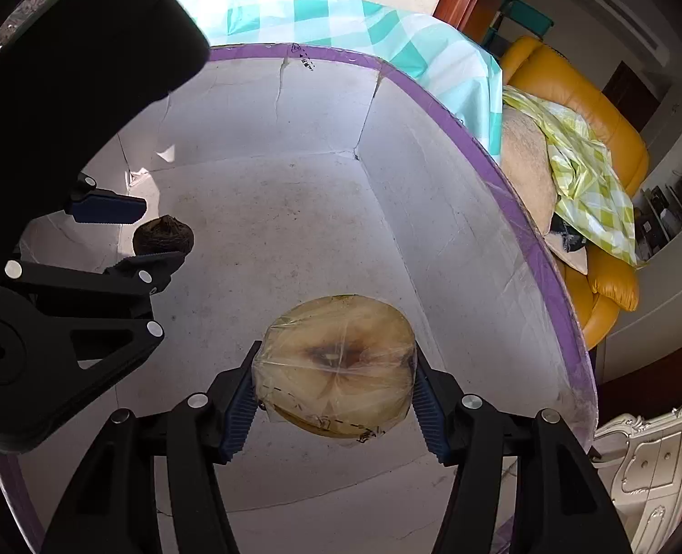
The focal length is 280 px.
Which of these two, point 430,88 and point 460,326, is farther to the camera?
point 430,88

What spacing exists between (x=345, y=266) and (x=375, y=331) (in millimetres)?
117

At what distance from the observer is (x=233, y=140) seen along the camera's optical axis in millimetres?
228

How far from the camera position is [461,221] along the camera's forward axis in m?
0.169

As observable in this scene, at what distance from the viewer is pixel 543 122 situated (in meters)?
0.543

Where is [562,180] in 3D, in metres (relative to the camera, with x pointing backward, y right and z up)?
(-0.509, 0.560, 0.242)

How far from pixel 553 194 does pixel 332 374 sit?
0.794m

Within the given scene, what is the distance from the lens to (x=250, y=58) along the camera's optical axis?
0.168m

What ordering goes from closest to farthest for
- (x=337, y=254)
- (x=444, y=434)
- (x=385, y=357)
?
(x=444, y=434) → (x=385, y=357) → (x=337, y=254)

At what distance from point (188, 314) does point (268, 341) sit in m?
0.103

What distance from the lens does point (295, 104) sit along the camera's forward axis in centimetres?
21.9

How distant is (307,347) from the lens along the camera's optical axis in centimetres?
10.0

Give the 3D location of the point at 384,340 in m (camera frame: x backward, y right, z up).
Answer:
(-0.102, 0.016, -0.024)

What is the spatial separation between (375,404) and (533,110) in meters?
0.898

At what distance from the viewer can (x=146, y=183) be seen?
0.208 meters

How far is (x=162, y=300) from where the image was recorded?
169 mm

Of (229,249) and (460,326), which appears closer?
(460,326)
